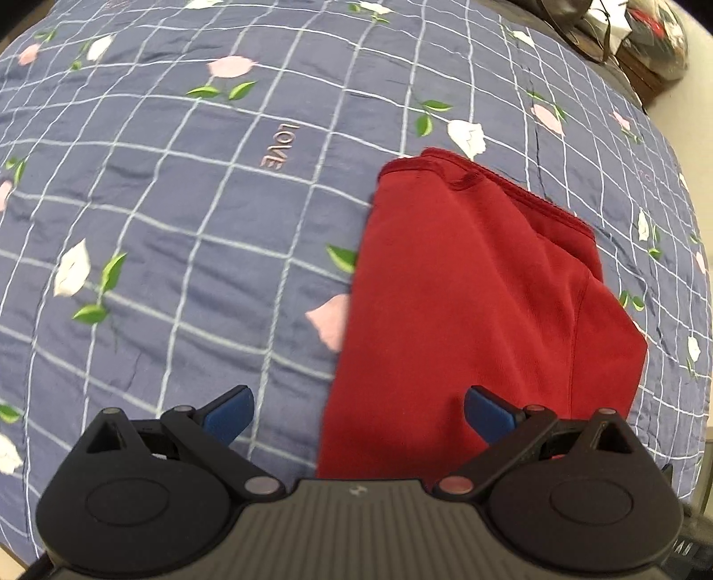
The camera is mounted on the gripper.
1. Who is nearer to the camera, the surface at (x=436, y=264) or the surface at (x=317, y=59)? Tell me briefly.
Looks like the surface at (x=436, y=264).
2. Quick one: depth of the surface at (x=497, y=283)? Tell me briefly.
18.7 centimetres or so.
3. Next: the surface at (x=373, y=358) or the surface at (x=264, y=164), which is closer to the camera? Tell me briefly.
It's the surface at (x=373, y=358).
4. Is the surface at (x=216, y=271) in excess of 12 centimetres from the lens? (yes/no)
Yes
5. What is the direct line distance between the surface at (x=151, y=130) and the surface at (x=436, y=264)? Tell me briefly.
I get 28.0 centimetres.
